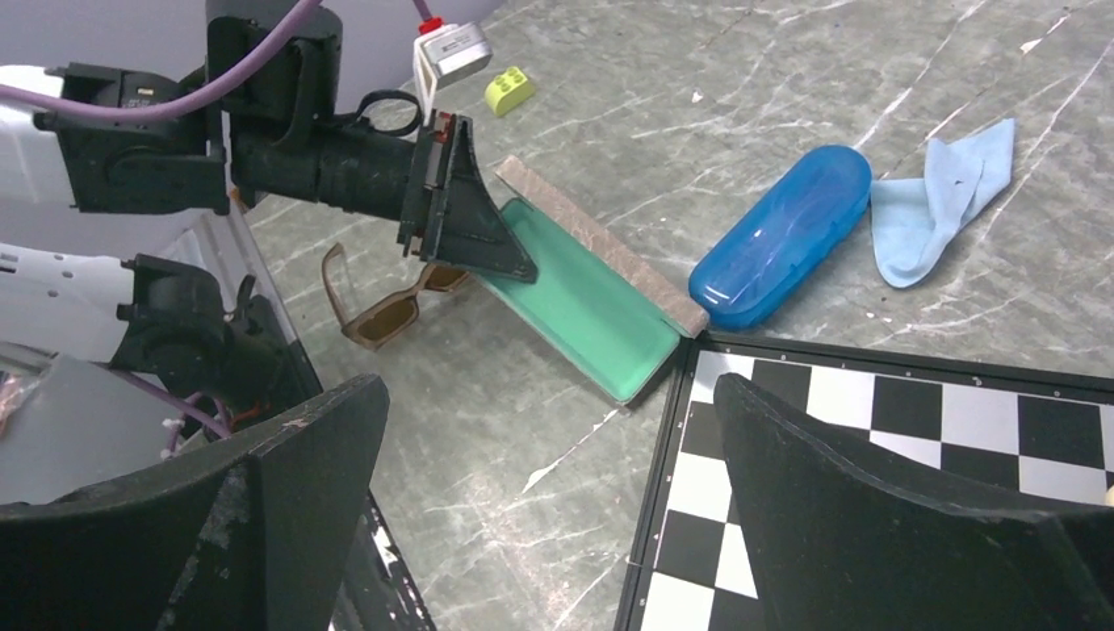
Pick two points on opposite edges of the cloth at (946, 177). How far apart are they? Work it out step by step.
Actual size ≈ 13.0 cm
Endpoints: (875, 257), (992, 127)
Size in the image = sqrt((992 - 875)^2 + (257 - 127)^2) = 175 px
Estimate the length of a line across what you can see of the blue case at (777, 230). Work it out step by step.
Actual size ≈ 5.9 cm
Endpoints: (754, 207), (815, 267)
Size in the image = sqrt((815 - 754)^2 + (267 - 207)^2) = 86 px
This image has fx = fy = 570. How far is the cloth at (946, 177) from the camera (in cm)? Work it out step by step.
Depth = focal length * actual size / size in the image = 570 * 13.0 / 175 = 42.3 cm
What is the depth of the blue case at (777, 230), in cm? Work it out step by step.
Depth = focal length * actual size / size in the image = 570 * 5.9 / 86 = 39.1 cm
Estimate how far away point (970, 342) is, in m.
0.355
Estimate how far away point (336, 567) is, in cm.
11.9
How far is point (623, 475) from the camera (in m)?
0.389
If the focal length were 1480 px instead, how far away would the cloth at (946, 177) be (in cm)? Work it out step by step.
Depth = focal length * actual size / size in the image = 1480 * 13.0 / 175 = 109.9 cm
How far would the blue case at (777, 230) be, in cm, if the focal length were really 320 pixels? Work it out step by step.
Depth = focal length * actual size / size in the image = 320 * 5.9 / 86 = 22.0 cm
